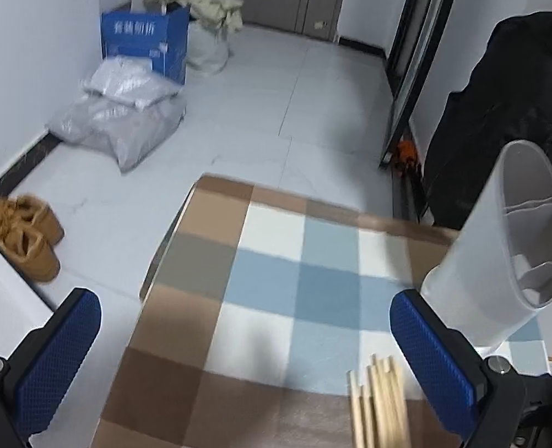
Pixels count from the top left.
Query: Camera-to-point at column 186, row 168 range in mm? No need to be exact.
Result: 1020
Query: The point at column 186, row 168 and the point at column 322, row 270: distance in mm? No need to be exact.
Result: 793
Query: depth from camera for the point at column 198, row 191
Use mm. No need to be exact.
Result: 365
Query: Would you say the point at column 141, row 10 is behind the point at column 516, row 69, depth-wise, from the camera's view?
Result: yes
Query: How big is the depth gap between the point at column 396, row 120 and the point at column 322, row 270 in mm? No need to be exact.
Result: 809
